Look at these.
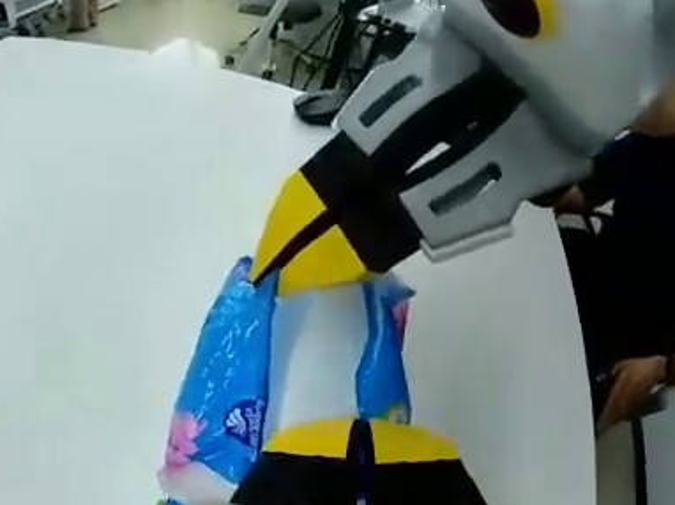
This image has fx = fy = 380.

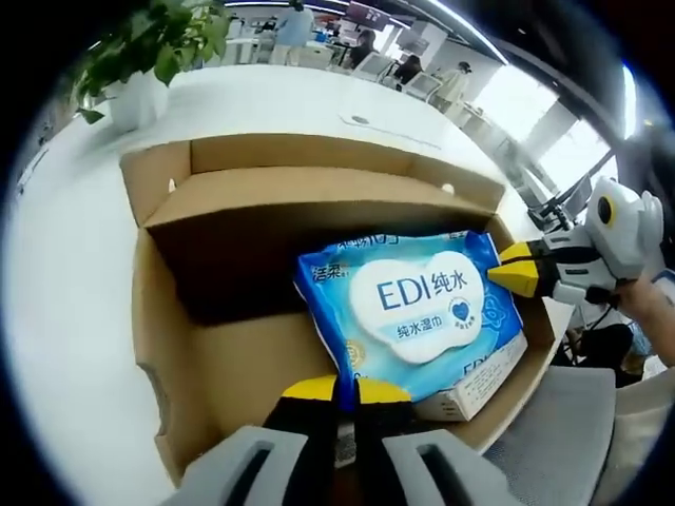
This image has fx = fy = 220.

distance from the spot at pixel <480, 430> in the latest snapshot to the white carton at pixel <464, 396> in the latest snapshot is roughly 1.1 inches
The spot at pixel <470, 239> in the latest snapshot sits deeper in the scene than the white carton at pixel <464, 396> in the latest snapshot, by 2.3 inches.
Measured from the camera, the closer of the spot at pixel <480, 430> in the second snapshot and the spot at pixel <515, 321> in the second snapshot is the spot at pixel <480, 430> in the second snapshot.
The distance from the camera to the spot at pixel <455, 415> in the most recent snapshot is 4.4 inches.
